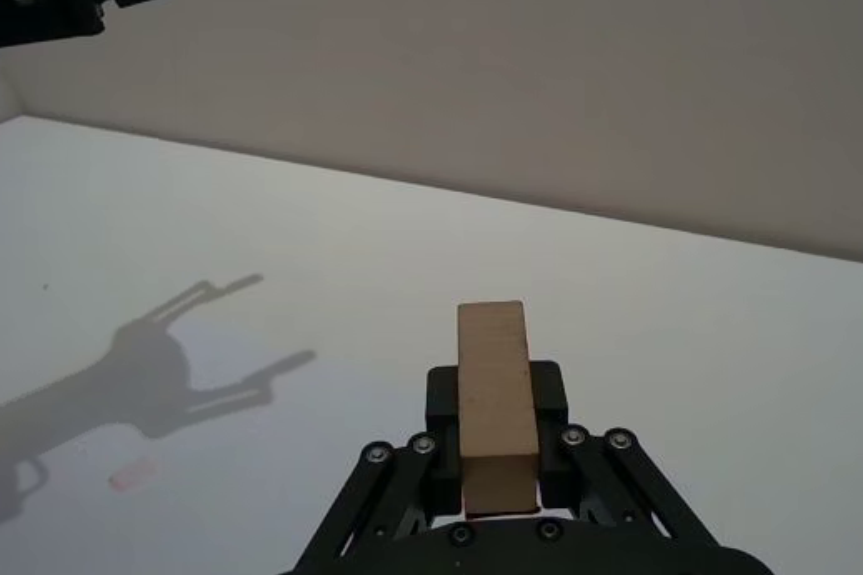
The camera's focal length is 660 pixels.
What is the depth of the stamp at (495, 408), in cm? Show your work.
Actual span ≈ 1.8 cm
Edge pixels: (457, 411), (535, 406)
Span in pixels = √((535 - 457)² + (411 - 406)²) = 78 px
Depth = focal length · actual span / span in pixels = 660 · 1.8 / 78 = 15.2 cm
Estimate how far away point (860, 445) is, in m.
0.278
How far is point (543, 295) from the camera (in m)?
0.374
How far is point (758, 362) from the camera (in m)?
0.320
